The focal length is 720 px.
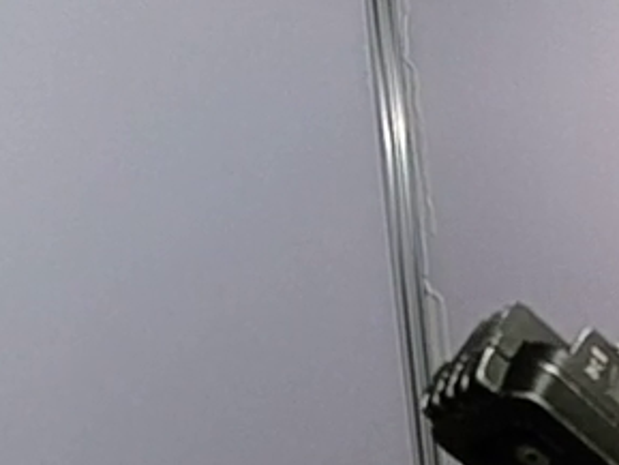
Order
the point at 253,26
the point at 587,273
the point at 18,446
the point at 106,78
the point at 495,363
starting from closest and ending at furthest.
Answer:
the point at 495,363 < the point at 18,446 < the point at 106,78 < the point at 587,273 < the point at 253,26

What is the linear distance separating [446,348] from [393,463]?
0.179 meters

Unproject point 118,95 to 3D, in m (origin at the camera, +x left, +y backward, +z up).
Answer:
(0.203, -0.744, 0.147)

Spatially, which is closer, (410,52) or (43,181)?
(43,181)

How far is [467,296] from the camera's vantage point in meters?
0.941

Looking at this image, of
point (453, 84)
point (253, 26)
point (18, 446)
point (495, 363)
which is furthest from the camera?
point (453, 84)

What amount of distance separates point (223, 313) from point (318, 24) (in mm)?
411

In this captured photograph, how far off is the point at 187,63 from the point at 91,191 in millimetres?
192

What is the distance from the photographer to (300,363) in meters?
0.870

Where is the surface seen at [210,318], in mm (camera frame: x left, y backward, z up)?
(110, -792, -93)

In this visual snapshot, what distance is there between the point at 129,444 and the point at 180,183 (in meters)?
0.283

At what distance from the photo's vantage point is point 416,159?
99.5 cm

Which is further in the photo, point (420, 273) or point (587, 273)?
point (420, 273)

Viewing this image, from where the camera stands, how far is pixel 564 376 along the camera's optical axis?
0.111m

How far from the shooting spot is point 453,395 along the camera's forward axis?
122 millimetres

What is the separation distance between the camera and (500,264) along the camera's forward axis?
89.8 centimetres

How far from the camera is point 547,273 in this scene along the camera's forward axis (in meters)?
0.844

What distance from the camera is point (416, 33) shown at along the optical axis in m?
0.983

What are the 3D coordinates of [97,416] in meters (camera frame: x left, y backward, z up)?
(0.216, -0.686, -0.177)

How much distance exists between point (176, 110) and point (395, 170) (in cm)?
34.3

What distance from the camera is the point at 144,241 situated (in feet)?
2.456

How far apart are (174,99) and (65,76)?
13.3 cm

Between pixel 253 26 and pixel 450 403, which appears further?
pixel 253 26
